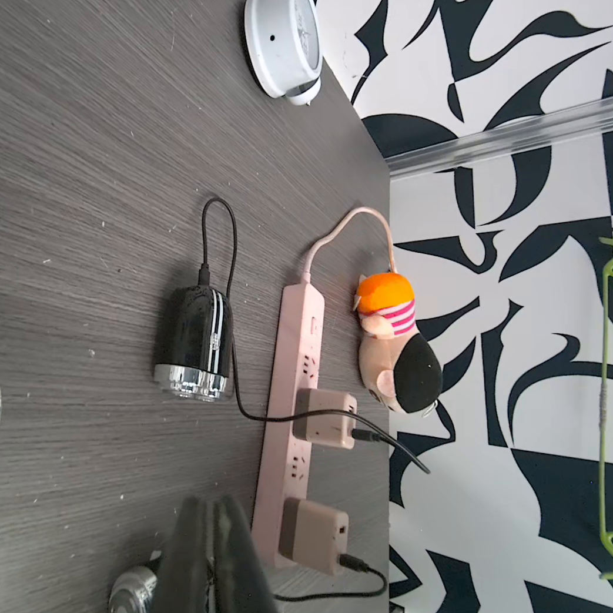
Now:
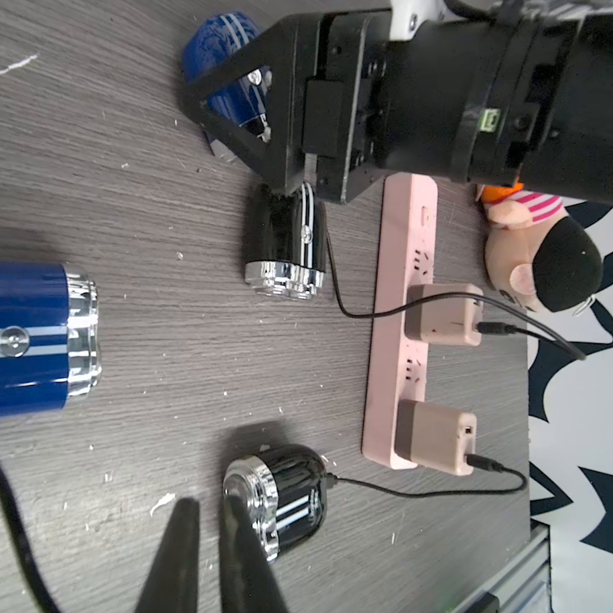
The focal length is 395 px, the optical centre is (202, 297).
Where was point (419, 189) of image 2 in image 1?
[310, 301]
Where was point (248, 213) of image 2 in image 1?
[163, 313]
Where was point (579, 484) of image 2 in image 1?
[426, 566]
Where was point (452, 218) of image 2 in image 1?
[334, 324]
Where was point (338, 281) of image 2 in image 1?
[238, 380]
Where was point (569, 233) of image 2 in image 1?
[419, 348]
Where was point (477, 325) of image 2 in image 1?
[351, 431]
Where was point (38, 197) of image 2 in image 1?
out of view
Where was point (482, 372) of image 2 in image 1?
[353, 463]
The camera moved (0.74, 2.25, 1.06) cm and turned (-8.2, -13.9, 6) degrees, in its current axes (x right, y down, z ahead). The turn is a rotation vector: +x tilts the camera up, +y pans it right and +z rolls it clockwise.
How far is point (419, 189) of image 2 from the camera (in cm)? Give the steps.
In image 1: (310, 301)
Lens distortion: small, but non-square pixels can throw off triangulation
Depth ≈ 33.4 cm
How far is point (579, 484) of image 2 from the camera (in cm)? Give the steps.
In image 1: (426, 566)
Lens distortion: small, but non-square pixels can throw off triangulation
Depth ≈ 53.7 cm
